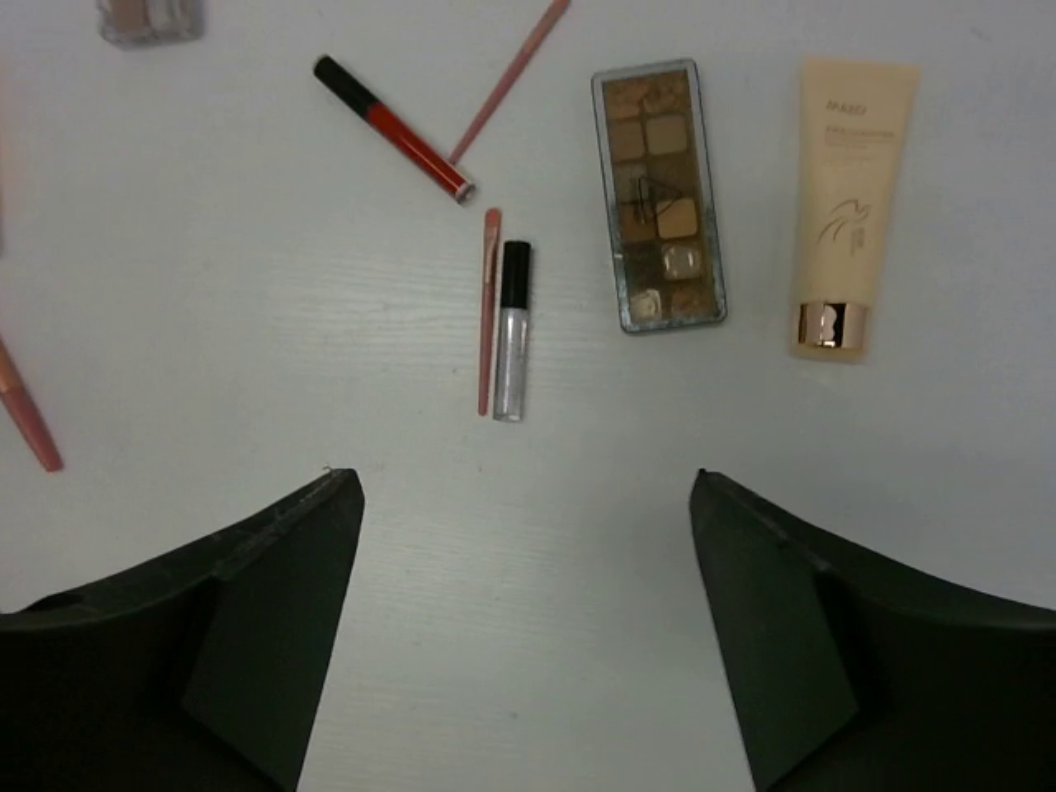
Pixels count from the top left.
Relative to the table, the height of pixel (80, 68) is 0.0 cm.
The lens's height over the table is 33.0 cm.
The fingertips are 18.2 cm off the table.
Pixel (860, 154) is 1.8 cm above the table.
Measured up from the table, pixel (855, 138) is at 1.6 cm.
